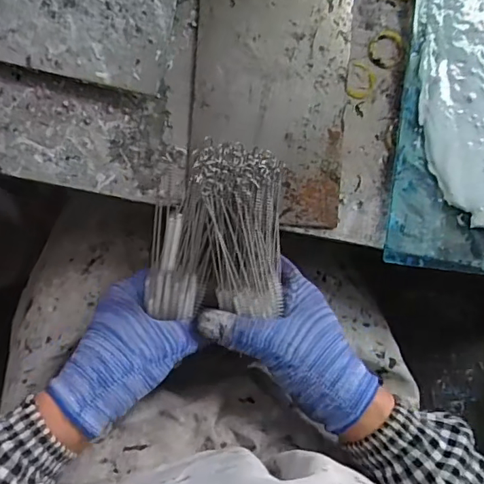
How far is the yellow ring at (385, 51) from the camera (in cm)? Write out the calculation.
Edges: (386, 29), (386, 69)
Real size ≈ 3.3 cm
Size in pixels = 69 − 29 = 40 px
Focal length ≈ 490 px
Depth = focal length × real size / size in pixels = 490 × 3.3 / 40 = 40.4 cm
